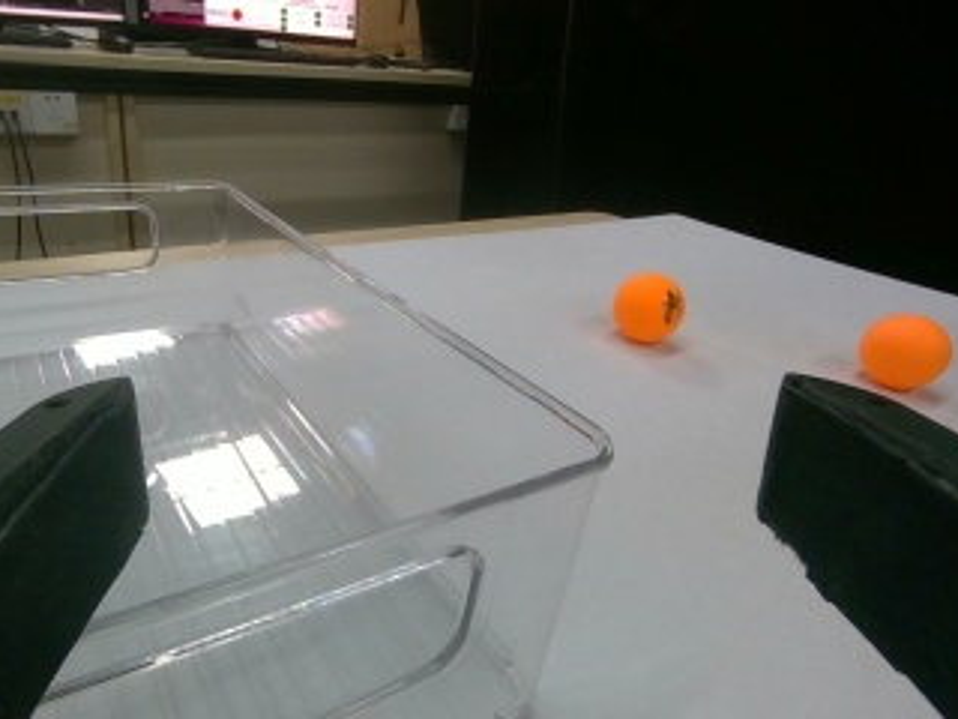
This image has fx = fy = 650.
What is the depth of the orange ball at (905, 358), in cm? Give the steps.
Physical size ≈ 4.0 cm
Endpoints: (905, 316), (905, 390)
Size in pixels = 390 - 316 = 74 px
Distance = focal length * physical size / size in pixels = 650 * 4.0 / 74 = 35.1 cm
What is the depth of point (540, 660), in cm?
15.3
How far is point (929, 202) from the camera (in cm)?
84.5
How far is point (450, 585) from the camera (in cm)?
12.0
